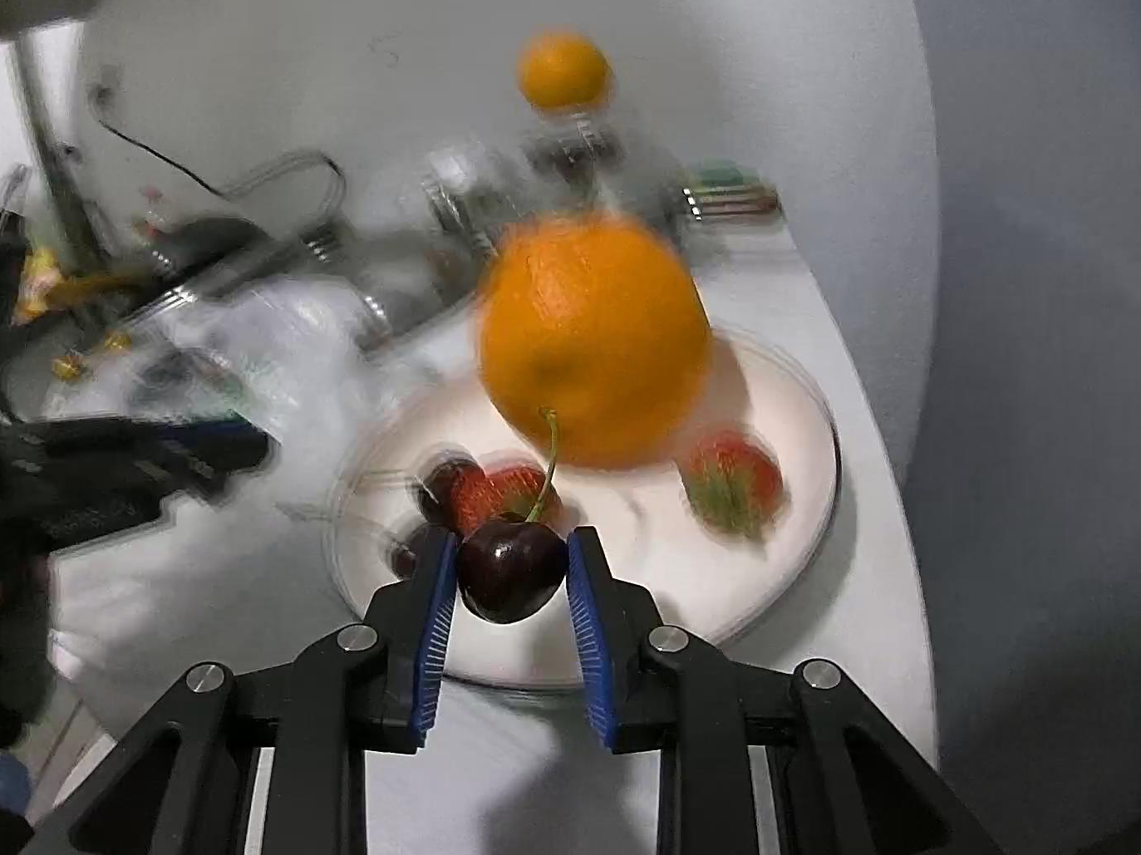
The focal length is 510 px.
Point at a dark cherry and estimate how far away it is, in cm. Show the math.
Location: (509, 562)
Edge pixels: (468, 608), (548, 528)
Size in the image = √((548 − 468)² + (608 − 528)²) = 113 px
Real size ≈ 2.7 cm
Distance = focal length × real size ÷ size in the image = 510 × 2.7 ÷ 113 = 12.2 cm
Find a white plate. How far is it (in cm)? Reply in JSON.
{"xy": [708, 585], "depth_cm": 14.3}
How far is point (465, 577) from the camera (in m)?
0.116
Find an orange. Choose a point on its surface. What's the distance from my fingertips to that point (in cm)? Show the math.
Where the fingertips would meet: pixel (514, 549), depth ≈ 12.9 cm
Orange: pixel (592, 319), depth ≈ 16.1 cm
Forward = object depth − fingertip depth = 16.1 − 12.9 = 3.2 cm
Right of the fingertips ≈ 2.5 cm
Down from the fingertips ≈ -6.5 cm
Distance = √(forward² + right² + down²) = √(3.2² + 2.5² + (-6.5)²) = 7.7 cm
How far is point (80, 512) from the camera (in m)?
0.109
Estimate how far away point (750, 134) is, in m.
0.507
